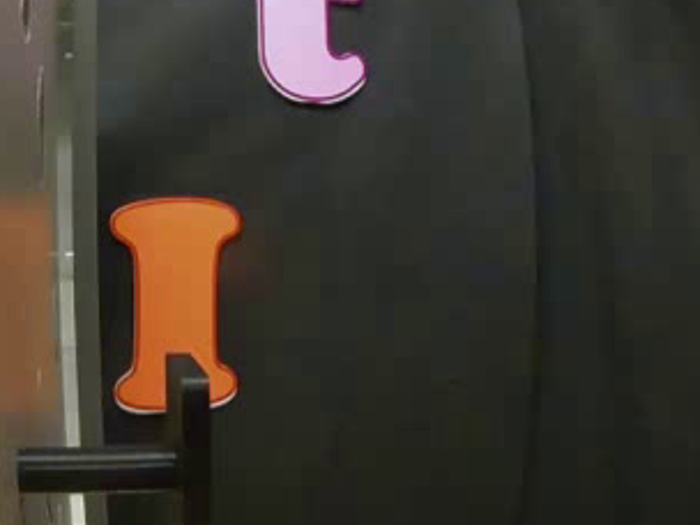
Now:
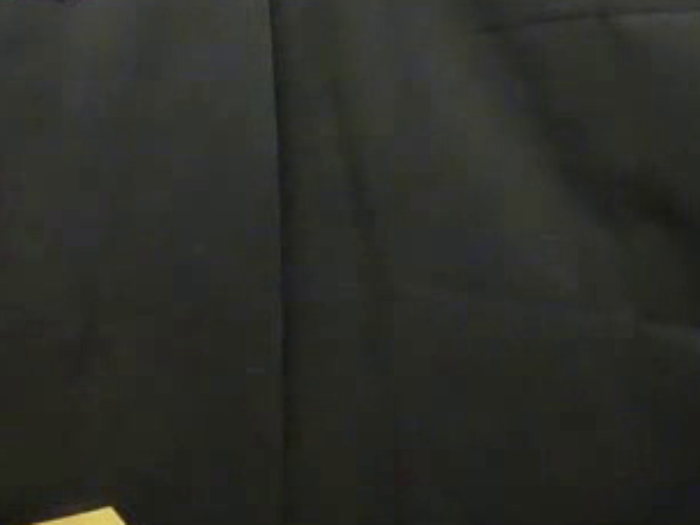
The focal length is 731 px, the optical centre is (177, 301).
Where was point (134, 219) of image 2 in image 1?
[393, 338]
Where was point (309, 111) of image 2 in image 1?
[569, 232]
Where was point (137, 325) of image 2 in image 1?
[384, 444]
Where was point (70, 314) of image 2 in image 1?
[320, 429]
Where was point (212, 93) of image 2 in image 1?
[475, 210]
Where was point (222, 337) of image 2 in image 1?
[466, 460]
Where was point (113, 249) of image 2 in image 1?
[370, 367]
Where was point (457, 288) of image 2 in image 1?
out of view
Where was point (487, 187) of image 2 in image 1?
out of view
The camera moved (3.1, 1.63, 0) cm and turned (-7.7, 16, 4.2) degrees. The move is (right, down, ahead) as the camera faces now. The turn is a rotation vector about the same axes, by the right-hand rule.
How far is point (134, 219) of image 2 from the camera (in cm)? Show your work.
In image 1: (393, 338)
Lens distortion: too large to triangulate
Depth ≈ 41.8 cm
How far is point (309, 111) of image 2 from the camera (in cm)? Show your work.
In image 1: (569, 232)
Lens distortion: too large to triangulate
Depth ≈ 42.0 cm
